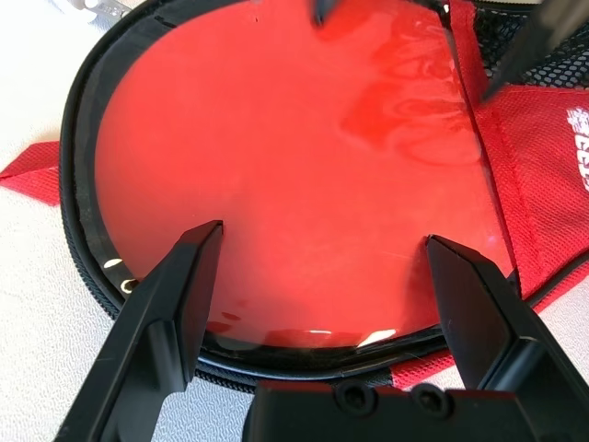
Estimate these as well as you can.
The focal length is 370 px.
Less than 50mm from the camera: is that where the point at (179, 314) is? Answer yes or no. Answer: no
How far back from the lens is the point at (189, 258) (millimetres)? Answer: It's 98mm away.
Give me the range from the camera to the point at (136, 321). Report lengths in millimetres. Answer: 77mm.
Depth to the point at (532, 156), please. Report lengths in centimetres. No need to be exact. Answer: About 14cm from the camera.
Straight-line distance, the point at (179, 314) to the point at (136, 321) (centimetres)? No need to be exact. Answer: Somewhere around 1cm.
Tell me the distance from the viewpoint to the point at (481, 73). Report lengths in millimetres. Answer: I'd say 166mm.
